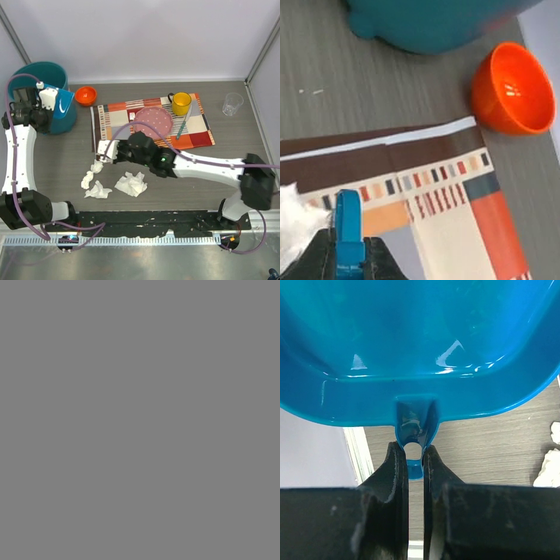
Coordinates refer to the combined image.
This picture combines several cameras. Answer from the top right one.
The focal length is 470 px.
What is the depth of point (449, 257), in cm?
46.5
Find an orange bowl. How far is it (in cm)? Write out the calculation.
Location: (515, 90)
Edge pixels: (512, 42), (512, 135)
Size in pixels = 135 - 42 = 93 px
Real size ≈ 10.9 cm
Distance from the camera = focal length · real size / size in pixels = 470 · 10.9 / 93 = 55.1 cm
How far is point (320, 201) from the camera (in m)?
0.400
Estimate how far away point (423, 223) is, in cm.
45.8
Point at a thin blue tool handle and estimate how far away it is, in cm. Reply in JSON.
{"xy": [348, 219], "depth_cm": 14.0}
